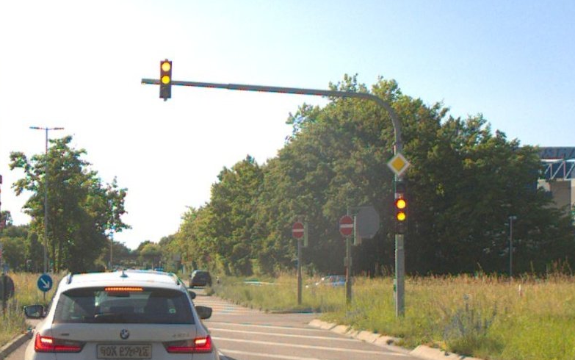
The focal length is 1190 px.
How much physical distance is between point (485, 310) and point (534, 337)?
7.26 m

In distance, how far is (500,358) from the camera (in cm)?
1876

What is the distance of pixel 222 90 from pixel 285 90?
1449 mm

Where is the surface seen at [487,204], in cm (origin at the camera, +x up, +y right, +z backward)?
(-160, 1318, -8136)

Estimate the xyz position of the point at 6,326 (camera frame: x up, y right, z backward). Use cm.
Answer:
(-271, -547, -2259)

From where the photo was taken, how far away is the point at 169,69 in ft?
89.1

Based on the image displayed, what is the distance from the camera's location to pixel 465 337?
21.1m

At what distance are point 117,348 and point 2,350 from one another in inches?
410

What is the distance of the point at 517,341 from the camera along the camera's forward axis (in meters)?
19.3

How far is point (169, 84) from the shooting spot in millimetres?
27091

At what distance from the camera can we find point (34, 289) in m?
47.0

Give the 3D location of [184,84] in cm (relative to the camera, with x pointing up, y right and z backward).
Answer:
(209, -238, -2749)

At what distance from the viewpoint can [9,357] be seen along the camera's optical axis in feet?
63.7

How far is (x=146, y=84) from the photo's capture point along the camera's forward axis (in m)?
27.3

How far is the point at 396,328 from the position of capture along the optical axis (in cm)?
2608
